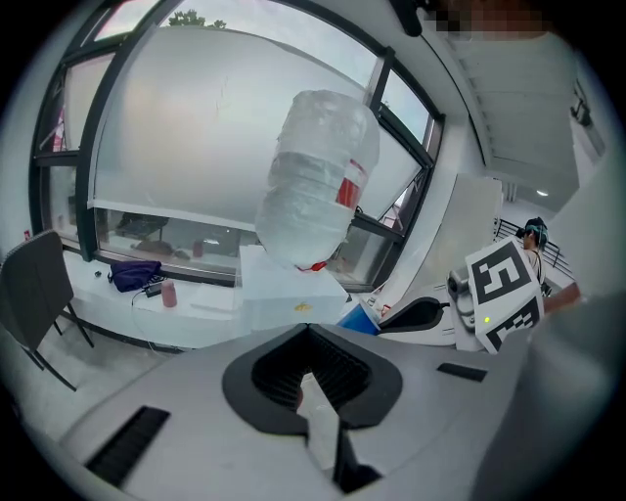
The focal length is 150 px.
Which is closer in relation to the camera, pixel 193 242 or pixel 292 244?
pixel 292 244

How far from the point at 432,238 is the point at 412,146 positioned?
848 millimetres

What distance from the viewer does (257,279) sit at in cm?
32.6

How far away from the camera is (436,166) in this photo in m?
1.124

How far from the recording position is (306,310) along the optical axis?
34.9 cm

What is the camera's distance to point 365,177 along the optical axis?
1.071ft

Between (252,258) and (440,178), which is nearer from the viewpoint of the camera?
(252,258)

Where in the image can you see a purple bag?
(136, 274)

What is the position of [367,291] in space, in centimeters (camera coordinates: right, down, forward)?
(59.2, 43.5, 148.6)

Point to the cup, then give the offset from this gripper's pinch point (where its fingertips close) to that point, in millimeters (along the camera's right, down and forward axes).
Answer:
(360, 319), offset (61, 45, 83)

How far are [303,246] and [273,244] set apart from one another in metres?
0.070

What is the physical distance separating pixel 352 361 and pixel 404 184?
1722mm

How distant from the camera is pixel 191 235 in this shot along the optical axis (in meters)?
0.770

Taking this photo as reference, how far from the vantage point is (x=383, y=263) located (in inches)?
60.27

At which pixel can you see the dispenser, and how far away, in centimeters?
(289,294), 31.6 centimeters

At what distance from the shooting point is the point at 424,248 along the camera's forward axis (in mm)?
1192

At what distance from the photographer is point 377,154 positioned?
31.8 cm

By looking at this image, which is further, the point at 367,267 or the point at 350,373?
the point at 367,267

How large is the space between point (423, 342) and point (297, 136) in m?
0.390

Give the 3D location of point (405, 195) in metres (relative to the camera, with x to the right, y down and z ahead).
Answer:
(1.016, -0.601, 1.388)
